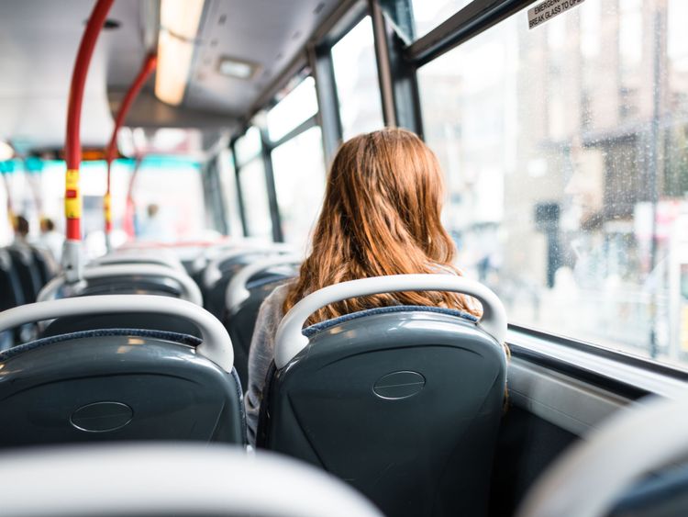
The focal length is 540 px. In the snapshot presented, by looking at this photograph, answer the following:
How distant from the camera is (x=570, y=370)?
1336mm

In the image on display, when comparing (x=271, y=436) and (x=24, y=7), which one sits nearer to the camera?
(x=271, y=436)

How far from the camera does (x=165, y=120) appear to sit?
5734 millimetres

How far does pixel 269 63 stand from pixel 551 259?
11.7ft

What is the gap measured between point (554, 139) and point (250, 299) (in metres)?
1.22

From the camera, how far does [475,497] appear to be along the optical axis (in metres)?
1.13

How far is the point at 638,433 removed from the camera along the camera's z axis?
0.38 metres

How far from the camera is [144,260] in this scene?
2658 mm

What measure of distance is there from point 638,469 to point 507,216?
206cm

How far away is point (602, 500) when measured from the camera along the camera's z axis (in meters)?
0.38

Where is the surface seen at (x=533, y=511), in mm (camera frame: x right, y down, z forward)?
(134, 179, 383)

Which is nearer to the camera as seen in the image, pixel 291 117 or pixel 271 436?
pixel 271 436

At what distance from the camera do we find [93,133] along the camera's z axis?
31.5ft

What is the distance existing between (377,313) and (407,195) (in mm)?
454

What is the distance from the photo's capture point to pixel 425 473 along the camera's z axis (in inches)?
41.3

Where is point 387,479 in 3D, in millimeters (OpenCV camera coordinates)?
(83, 423, 1035)

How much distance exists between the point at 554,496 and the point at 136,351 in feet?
2.06

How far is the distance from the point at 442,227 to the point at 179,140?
7.87 m

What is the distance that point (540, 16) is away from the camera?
1.82 metres

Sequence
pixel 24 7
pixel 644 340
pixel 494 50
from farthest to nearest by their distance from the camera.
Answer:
pixel 24 7 → pixel 494 50 → pixel 644 340

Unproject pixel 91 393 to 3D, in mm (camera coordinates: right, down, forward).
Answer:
(-376, 201, 804)

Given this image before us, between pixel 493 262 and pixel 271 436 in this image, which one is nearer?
pixel 271 436

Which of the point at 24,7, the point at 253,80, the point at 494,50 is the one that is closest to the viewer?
the point at 494,50
